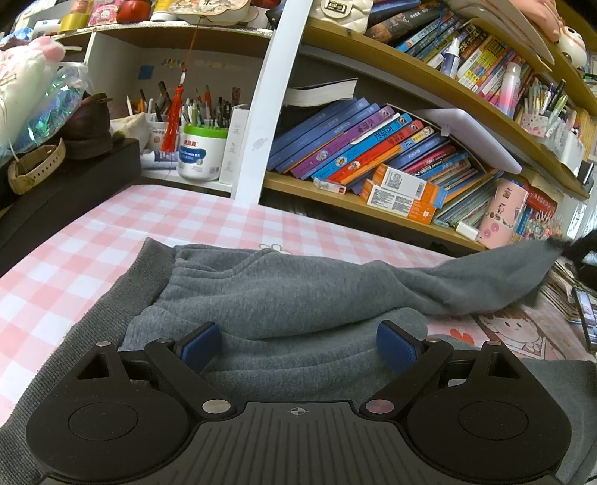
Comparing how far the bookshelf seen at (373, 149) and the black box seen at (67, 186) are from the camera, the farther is the bookshelf.
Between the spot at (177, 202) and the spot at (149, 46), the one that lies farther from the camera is the spot at (149, 46).
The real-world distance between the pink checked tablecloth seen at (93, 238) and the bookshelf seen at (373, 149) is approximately 48 cm.
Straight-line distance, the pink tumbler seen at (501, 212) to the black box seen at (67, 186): 76 cm.
